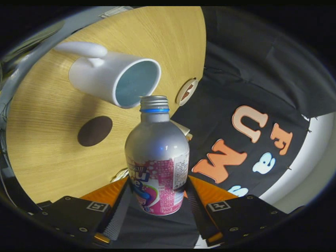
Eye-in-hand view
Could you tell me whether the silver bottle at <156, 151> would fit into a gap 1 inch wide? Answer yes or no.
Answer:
No.
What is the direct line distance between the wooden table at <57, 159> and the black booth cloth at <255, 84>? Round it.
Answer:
48 inches.
